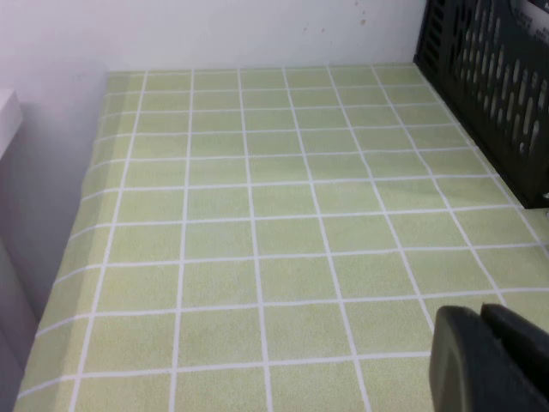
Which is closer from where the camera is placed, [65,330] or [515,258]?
[65,330]

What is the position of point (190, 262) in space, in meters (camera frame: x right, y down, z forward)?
(-0.055, 0.033, 0.337)

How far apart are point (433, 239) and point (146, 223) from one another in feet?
0.654

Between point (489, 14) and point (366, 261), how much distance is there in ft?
0.802

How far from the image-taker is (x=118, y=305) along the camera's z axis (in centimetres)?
30.8

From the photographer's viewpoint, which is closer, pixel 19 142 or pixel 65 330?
pixel 65 330

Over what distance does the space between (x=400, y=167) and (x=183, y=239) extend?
7.38 inches

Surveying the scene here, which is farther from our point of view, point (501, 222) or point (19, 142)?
point (19, 142)

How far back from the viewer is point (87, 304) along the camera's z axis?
30.9 cm

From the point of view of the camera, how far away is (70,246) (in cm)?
35.2

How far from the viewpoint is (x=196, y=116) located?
485 mm

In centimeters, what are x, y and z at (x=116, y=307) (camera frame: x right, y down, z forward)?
(-9.4, 5.6, 30.7)

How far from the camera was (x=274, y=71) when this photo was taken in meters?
0.564

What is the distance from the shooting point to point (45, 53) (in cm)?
53.2

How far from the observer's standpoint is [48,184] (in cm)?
62.9

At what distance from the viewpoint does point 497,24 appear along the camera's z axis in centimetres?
42.1

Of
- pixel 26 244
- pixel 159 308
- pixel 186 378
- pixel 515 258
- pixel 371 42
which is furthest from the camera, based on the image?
pixel 26 244

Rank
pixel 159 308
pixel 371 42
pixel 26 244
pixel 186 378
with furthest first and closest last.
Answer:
pixel 26 244
pixel 371 42
pixel 159 308
pixel 186 378

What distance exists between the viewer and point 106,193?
391mm

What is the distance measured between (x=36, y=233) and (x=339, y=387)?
53.0cm

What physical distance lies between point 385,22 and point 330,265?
1.097 feet

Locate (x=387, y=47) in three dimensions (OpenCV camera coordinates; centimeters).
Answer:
(12.2, -18.1, 57.7)

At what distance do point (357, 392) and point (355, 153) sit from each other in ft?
0.741
